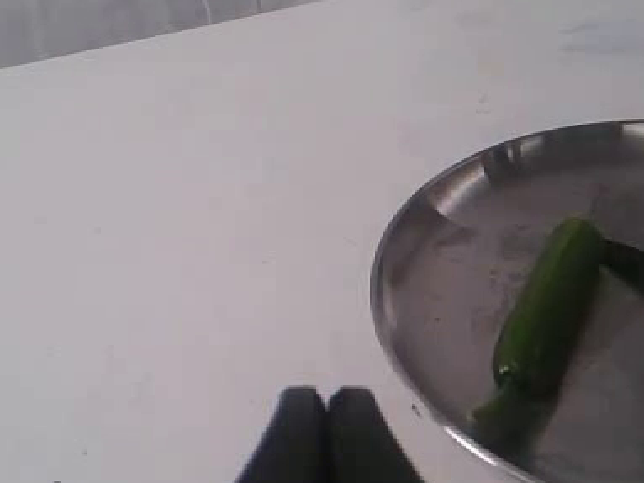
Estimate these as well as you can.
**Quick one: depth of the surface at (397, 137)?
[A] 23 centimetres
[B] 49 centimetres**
B

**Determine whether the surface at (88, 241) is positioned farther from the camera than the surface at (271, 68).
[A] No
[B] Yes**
A

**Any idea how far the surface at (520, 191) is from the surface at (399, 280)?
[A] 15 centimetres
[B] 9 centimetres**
B

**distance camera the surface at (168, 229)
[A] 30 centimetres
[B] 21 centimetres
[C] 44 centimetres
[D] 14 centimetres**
C

